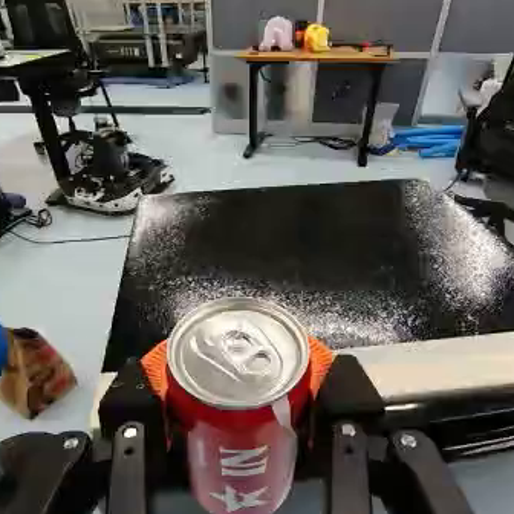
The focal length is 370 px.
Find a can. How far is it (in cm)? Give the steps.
Position in the image: (237, 349)
Edge pixels: (169, 409), (303, 409)
Apparent size = 303 − 169 = 134 px
Physical size ≈ 5.0 cm
Depth = focal length × physical size ÷ apparent size = 370 × 5.0 ÷ 134 = 13.8 cm
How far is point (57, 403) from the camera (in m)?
1.176
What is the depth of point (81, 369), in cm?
128.1
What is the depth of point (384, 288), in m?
0.378
